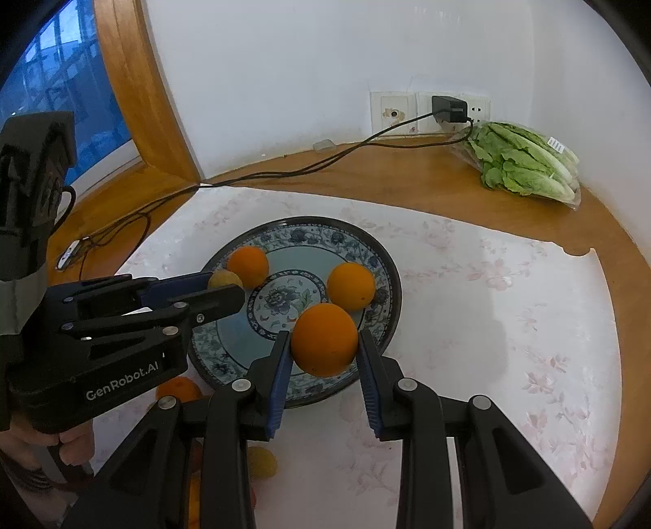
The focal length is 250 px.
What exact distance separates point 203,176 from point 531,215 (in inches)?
21.38

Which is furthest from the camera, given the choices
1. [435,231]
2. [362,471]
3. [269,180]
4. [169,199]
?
[169,199]

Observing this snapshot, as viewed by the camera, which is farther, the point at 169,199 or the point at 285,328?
the point at 169,199

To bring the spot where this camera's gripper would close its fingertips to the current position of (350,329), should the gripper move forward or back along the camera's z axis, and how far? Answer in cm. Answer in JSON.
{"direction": "back", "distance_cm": 2.1}

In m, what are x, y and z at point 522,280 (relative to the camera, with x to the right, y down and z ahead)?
(0.179, 0.006, 0.178)

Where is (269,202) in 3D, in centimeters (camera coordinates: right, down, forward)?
(-7.4, -9.4, 31.7)

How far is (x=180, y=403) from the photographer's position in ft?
0.209

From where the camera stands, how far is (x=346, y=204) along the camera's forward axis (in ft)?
0.943

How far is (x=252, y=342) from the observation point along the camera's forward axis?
0.180m

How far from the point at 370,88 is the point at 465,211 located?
27.5cm

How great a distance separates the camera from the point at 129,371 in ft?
0.202

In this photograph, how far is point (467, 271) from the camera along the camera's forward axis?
19.7cm

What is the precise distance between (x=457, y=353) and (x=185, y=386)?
0.191 m

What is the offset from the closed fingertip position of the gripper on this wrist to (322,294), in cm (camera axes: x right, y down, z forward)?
(-0.4, -2.0, 7.0)

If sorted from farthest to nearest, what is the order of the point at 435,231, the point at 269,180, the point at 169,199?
the point at 169,199 → the point at 269,180 → the point at 435,231

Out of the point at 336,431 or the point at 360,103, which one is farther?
the point at 360,103

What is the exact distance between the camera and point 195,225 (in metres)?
0.308

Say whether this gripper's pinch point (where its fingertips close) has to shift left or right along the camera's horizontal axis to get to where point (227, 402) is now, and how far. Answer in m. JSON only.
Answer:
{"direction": "left", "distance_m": 0.031}

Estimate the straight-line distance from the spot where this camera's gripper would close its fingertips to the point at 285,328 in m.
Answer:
0.064

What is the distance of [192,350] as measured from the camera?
0.164 m

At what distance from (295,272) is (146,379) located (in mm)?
160

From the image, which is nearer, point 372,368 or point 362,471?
point 372,368

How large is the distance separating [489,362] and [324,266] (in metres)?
0.155

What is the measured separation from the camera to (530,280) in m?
0.176

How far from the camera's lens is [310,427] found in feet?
0.457

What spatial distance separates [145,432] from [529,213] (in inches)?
15.46

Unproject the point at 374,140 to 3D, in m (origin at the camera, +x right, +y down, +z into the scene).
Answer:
(0.089, -0.245, 0.411)
